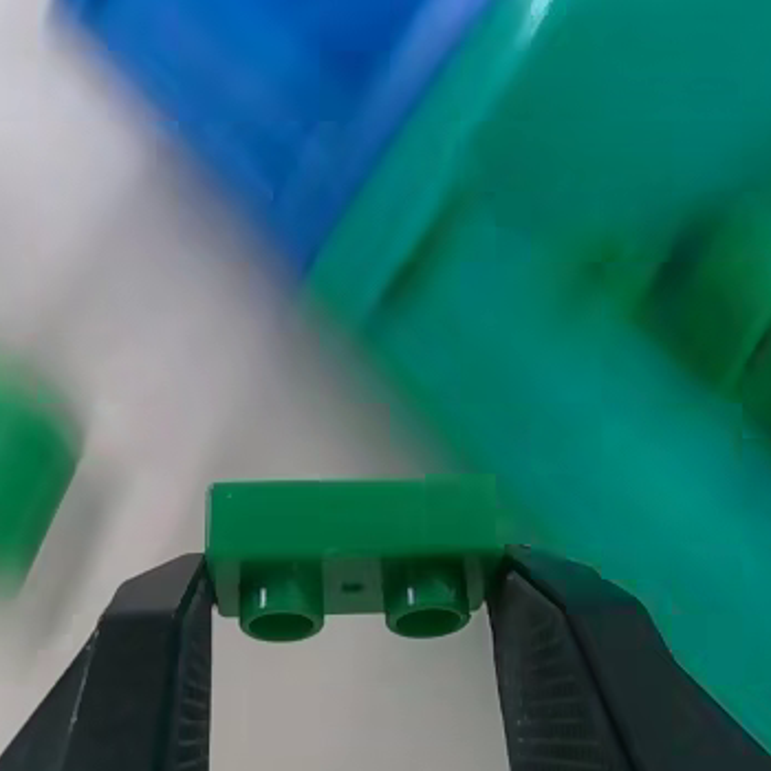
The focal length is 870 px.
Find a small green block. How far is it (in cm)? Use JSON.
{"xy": [302, 551], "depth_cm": 9.3}
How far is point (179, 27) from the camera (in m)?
0.18
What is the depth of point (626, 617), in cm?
7.5
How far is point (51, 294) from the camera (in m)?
0.21
